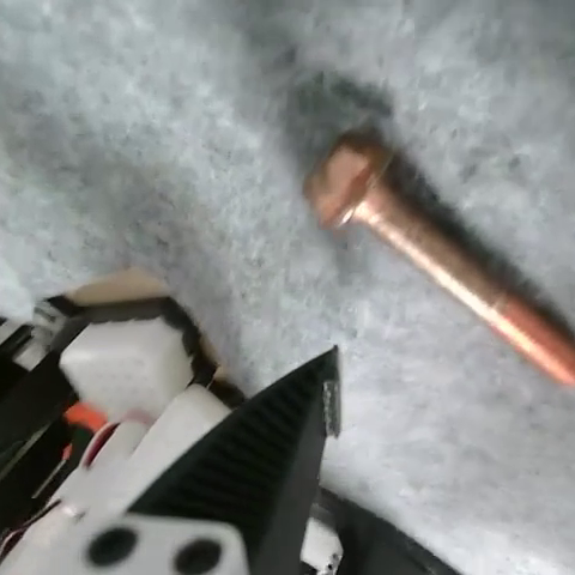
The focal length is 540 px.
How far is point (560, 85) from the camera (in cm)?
8.8
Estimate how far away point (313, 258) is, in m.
0.137
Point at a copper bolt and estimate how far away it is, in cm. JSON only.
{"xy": [441, 258], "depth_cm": 11.3}
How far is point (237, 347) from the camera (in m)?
0.178
